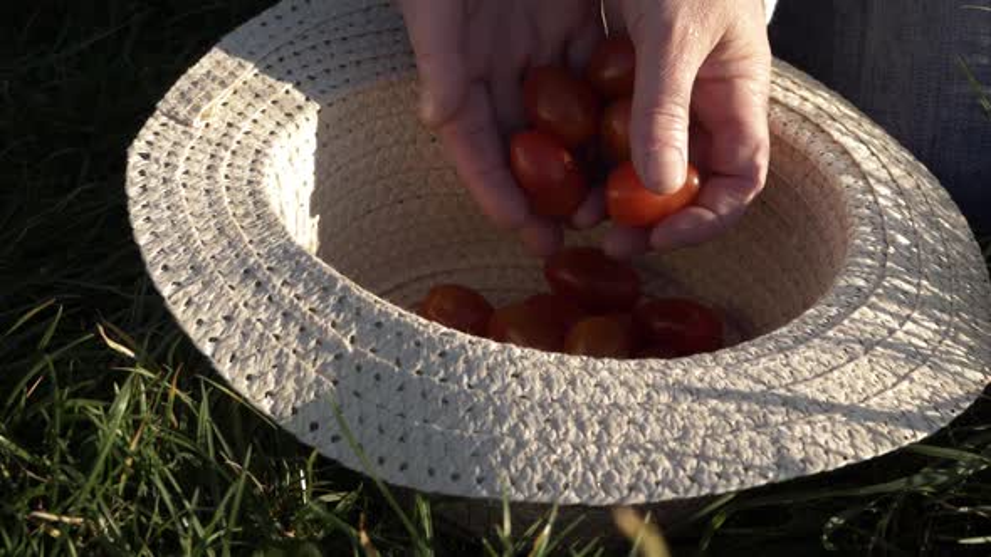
Input: Where along the depth axis is the cherry tomato at <645, 200>, counting from the camera?
Output: 680 millimetres
Input: Pick the farther one: pixel <916, 222> or the hat's inner rim.
Output: the hat's inner rim
Input: Tell me the distance from the viewpoint to pixel <343, 67>.
Output: 691 millimetres
Input: Tell me how far it is between the hat's inner rim at <447, 239> and pixel <343, 67>.
Output: 102 millimetres
Input: Calculate the distance from the cherry tomato at <645, 200> to pixel <916, 222>.
Output: 90 millimetres
Input: Next: pixel <370, 395> or pixel <548, 83>, which is closer to the camera?
Output: pixel <370, 395>
